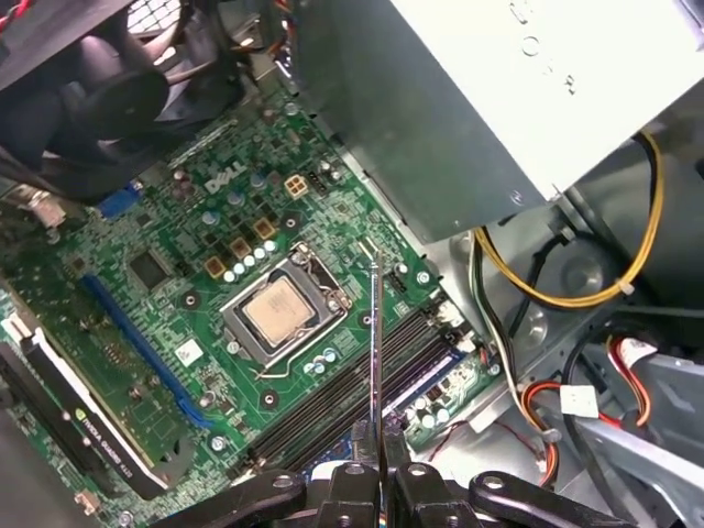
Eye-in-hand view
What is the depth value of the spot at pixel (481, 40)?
5.2 in

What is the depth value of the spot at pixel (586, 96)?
5.2 in

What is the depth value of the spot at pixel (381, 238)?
10.7 in

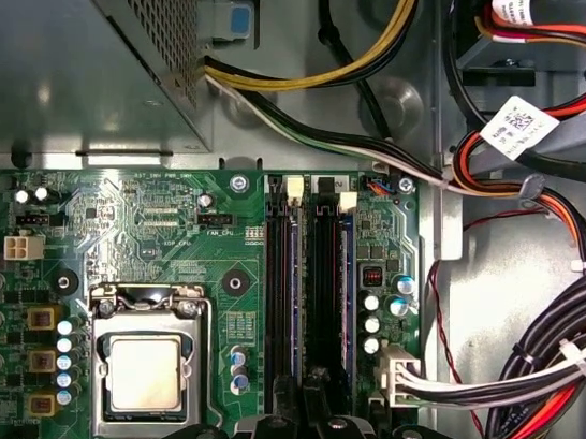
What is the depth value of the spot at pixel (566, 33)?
4.9 in

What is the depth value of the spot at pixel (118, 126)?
5.7 in

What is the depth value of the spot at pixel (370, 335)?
7.0 in

